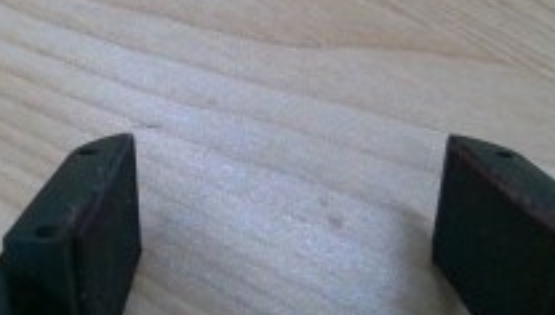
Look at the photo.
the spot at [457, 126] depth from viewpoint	12.4 centimetres
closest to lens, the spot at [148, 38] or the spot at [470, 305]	the spot at [470, 305]
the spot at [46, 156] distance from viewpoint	11.4 centimetres
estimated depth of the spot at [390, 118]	12.4 centimetres
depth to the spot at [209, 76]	12.6 centimetres
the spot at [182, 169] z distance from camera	11.4 centimetres
